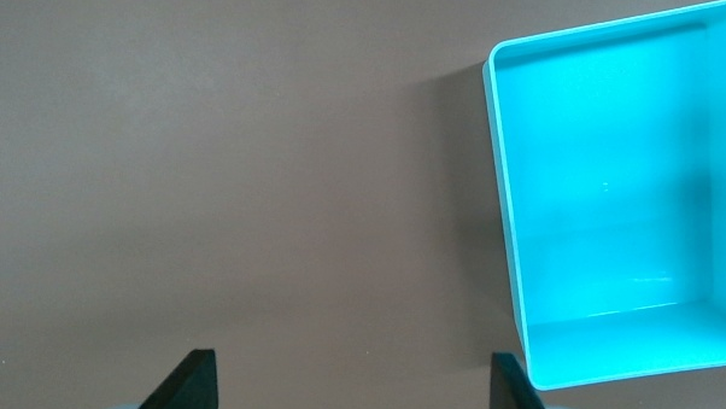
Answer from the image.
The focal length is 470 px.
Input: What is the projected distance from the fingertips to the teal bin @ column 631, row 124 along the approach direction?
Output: 0.325 metres from the fingertips.
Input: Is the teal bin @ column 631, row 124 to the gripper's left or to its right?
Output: Right, judging by the image.
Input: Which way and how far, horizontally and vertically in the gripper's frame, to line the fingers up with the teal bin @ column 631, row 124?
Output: The gripper should go 0.264 metres right and 0.094 metres up.
